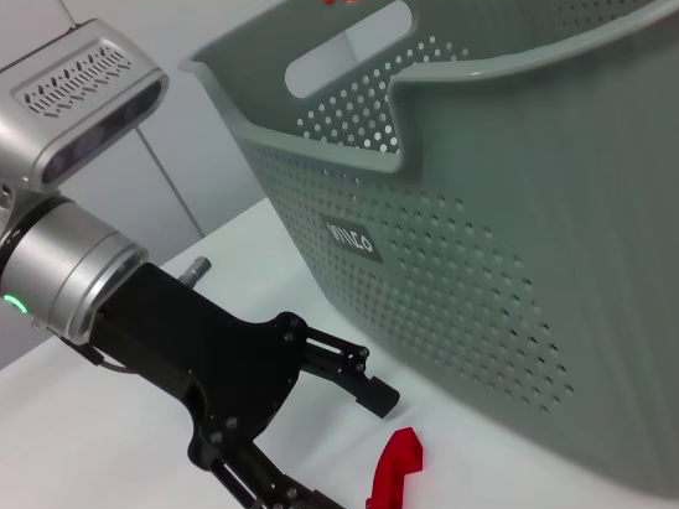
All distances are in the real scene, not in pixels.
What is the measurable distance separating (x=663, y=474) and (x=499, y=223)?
0.12 meters

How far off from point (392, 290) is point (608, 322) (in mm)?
139

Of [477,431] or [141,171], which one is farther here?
[141,171]

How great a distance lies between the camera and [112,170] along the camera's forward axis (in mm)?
802

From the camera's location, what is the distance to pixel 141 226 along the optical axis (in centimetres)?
82.9

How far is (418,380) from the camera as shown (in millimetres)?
429

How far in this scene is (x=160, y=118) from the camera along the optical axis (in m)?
0.80

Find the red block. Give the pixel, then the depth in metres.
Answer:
(397, 471), 0.366 metres

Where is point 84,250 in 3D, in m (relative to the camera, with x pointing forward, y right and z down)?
(0.341, -0.113, -0.002)

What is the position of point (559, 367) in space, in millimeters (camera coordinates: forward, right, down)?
(287, 84, 43)

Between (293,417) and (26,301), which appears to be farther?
(293,417)

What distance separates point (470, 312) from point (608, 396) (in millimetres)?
66

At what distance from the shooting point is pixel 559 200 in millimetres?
227

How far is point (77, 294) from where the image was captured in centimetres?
33.5

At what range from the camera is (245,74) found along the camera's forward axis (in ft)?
1.65

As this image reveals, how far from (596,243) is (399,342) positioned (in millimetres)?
195

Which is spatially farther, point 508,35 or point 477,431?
point 508,35

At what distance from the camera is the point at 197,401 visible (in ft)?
1.12
